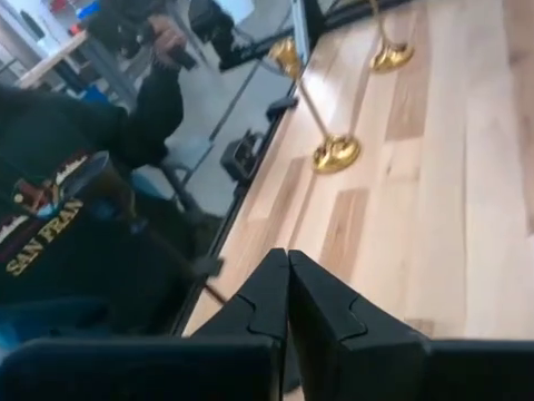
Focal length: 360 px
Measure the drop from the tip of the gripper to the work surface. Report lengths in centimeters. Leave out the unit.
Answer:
20.3
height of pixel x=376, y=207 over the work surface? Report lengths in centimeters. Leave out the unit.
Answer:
0.0
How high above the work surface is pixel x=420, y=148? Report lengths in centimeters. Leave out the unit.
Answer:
0.0
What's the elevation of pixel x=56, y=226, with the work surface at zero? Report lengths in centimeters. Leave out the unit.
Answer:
12.6
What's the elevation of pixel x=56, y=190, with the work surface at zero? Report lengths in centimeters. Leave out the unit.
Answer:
15.2
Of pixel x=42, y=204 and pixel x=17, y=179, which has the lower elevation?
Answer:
pixel x=42, y=204
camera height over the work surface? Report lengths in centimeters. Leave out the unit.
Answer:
28.3
